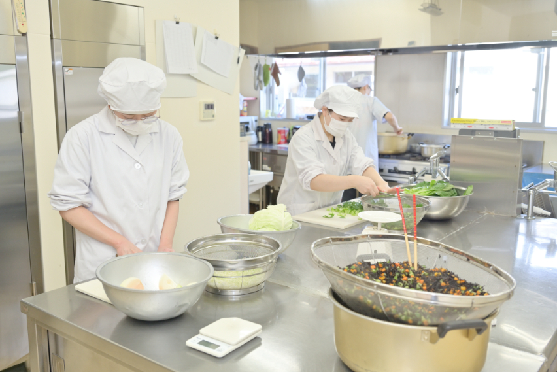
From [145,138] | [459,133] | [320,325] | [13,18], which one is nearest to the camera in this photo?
[320,325]

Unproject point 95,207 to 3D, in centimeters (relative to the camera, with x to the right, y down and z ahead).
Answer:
(-78, 9, 203)

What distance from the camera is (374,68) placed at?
5742mm

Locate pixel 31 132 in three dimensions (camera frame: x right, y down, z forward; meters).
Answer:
(-1.36, -0.30, 2.61)

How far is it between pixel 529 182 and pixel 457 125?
5.33 feet

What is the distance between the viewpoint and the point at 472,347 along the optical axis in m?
1.06

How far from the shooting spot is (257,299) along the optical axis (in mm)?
1574

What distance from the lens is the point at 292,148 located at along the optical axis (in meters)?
3.03

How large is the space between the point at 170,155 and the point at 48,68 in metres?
1.05

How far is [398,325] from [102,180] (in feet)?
4.69

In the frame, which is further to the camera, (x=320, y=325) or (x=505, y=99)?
(x=505, y=99)

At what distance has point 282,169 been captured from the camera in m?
5.91

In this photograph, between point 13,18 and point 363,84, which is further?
point 363,84

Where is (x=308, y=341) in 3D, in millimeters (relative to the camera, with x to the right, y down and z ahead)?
(82, 427, 1303)

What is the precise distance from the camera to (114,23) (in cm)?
290

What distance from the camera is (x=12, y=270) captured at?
269 cm

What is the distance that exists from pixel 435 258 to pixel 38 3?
7.87 ft

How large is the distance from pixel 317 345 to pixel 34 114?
2.13m

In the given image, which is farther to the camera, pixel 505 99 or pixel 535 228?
pixel 505 99

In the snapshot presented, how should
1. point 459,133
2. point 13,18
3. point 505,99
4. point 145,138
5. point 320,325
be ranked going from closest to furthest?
point 320,325 → point 145,138 → point 13,18 → point 459,133 → point 505,99

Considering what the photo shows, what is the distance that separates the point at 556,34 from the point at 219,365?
4.40 metres

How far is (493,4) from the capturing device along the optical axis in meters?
4.47

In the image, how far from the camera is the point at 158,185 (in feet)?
6.97
